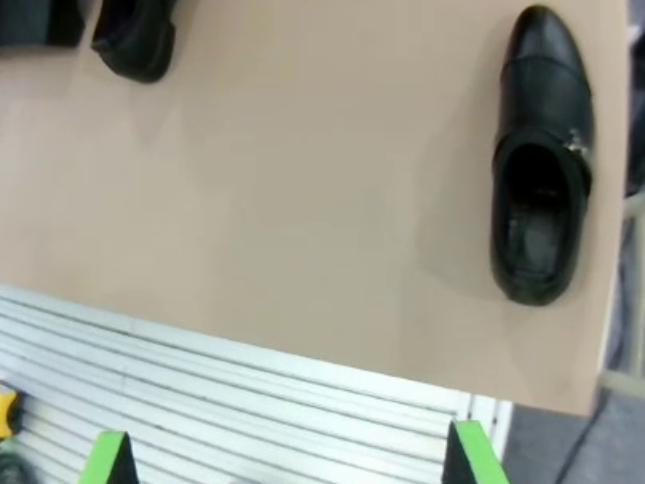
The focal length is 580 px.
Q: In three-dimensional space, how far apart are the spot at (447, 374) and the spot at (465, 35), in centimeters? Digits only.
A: 32.8
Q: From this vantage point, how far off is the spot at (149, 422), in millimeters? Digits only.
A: 786
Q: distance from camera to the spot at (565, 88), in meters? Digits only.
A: 0.459
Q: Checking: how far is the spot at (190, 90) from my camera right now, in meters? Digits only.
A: 0.652
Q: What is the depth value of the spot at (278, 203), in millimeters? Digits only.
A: 597
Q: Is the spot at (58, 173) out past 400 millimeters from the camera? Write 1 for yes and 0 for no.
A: 1
